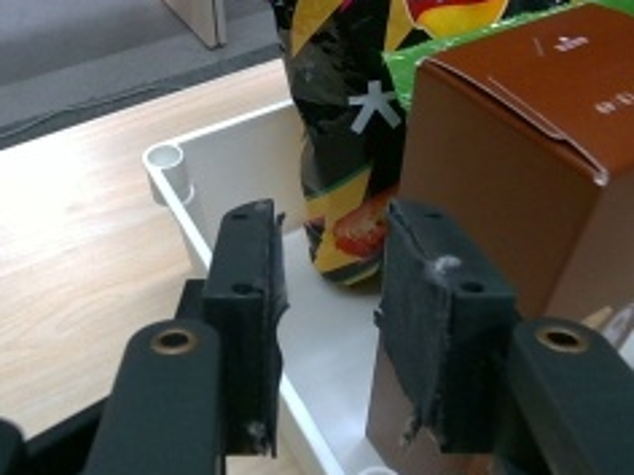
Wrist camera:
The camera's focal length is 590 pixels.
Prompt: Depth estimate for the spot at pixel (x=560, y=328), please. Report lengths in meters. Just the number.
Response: 0.073

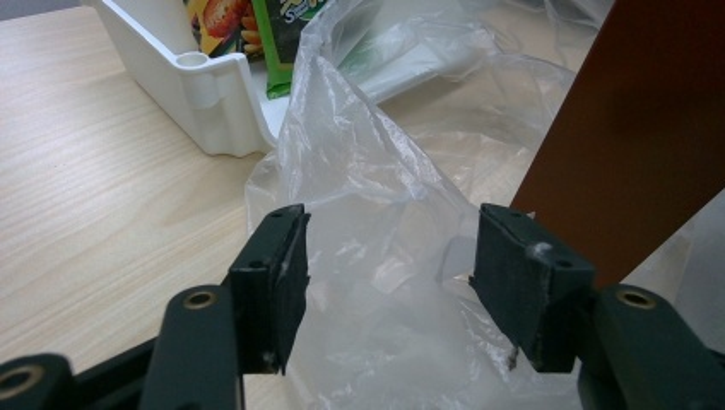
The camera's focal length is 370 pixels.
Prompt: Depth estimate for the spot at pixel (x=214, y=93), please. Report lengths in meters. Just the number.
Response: 0.206

